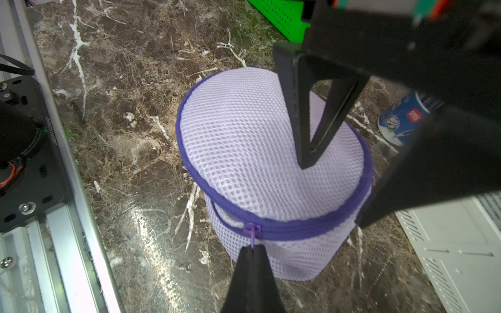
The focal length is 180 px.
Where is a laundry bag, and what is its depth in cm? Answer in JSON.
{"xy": [286, 205], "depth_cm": 10.5}
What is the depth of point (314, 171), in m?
0.121
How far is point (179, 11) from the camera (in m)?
0.350
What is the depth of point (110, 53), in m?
0.296
